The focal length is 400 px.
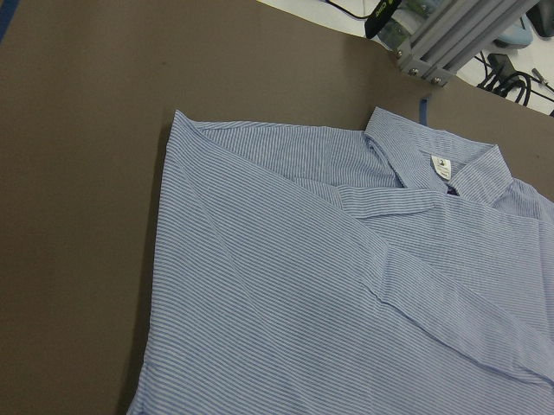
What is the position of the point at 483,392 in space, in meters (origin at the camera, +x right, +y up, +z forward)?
(0.174, -0.154, 0.339)

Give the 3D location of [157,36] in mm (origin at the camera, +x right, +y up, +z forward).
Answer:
(-106, 152, 353)

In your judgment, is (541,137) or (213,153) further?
(541,137)

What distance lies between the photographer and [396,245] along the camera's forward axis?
14.35 inches

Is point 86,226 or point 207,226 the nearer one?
point 86,226

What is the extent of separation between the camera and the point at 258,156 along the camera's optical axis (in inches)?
13.55

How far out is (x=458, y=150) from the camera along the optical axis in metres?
0.452

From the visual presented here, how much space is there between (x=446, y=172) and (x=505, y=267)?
11.4cm

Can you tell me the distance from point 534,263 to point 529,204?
0.245ft

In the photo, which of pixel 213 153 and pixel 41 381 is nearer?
pixel 41 381

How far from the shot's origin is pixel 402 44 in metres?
0.454

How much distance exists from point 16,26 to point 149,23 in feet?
0.337

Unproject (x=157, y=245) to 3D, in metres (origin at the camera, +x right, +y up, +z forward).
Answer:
(-0.083, -0.025, 0.281)

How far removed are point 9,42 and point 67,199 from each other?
0.439 ft

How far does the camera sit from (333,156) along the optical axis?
37.7 cm

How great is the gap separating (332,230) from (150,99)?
7.29 inches

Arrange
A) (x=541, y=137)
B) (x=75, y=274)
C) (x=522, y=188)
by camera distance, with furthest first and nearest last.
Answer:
(x=541, y=137) → (x=522, y=188) → (x=75, y=274)

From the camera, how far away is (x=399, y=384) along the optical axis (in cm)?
31.2

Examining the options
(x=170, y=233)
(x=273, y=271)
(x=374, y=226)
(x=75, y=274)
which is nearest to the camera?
(x=75, y=274)

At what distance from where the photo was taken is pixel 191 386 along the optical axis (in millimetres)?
255

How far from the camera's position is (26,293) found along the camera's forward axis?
0.795 feet

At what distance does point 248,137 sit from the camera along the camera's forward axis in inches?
13.68

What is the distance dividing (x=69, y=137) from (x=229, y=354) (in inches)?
7.54
